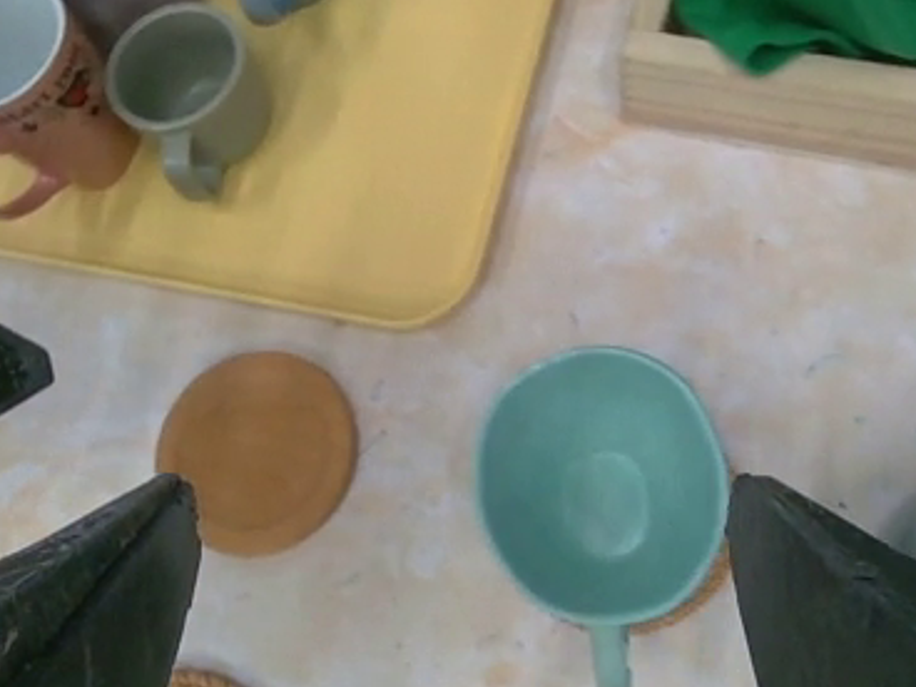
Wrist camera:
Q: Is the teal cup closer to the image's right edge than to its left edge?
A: Yes.
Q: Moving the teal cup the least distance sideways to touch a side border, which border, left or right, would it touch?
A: Right.
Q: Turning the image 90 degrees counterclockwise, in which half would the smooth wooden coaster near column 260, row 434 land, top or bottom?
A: Bottom.
